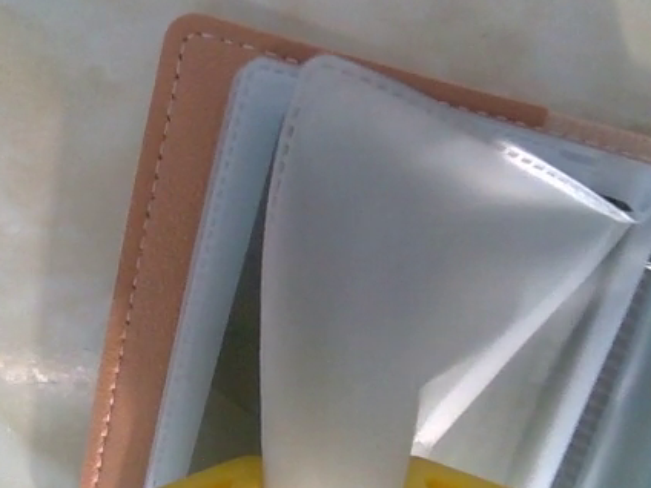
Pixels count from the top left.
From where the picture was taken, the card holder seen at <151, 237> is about 9.7 centimeters away.
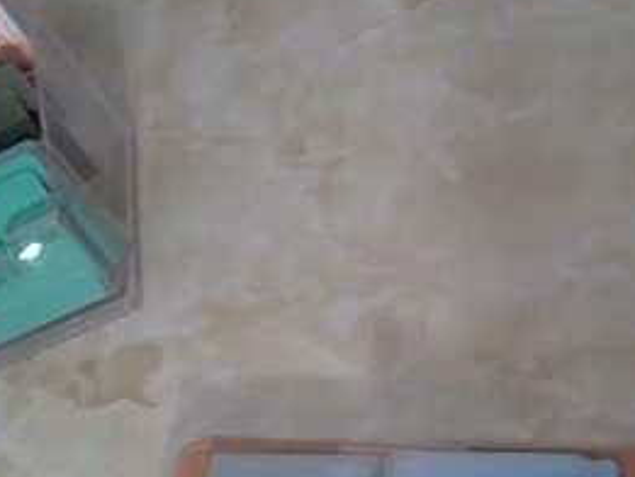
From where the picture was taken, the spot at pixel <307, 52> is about 40.9 centimeters away.
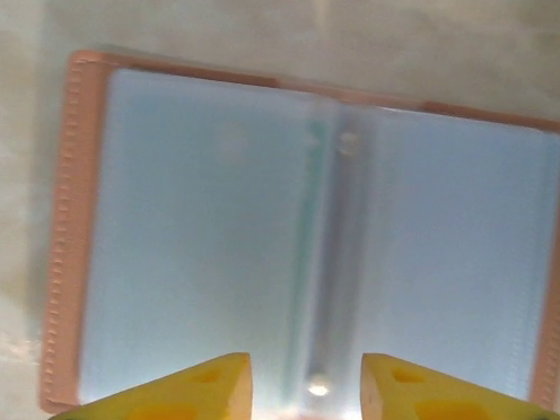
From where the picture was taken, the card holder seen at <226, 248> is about 12.8 centimeters away.
